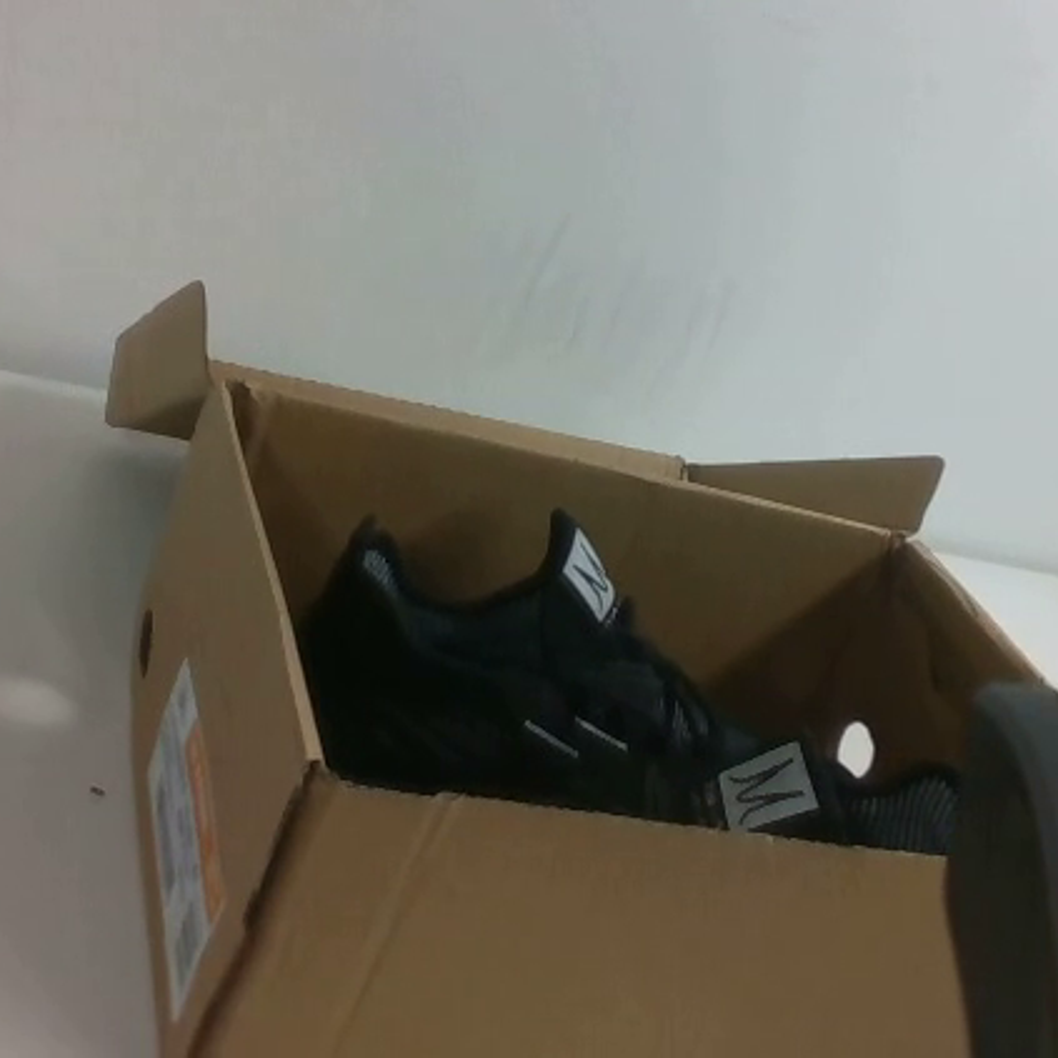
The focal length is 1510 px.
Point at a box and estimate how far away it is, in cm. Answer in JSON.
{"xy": [328, 914], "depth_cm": 39.5}
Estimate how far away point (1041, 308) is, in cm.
90.5
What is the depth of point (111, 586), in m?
0.63
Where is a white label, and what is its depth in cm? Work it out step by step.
Pixel: (766, 789)
Edges: (723, 803), (806, 775)
Size in pixels = sqrt((806 - 723)^2 + (803 - 775)^2) = 88 px
Actual size: about 3.1 cm
Depth = focal length * actual size / size in pixels = 1510 * 3.1 / 88 = 53.2 cm
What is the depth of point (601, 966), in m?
0.42
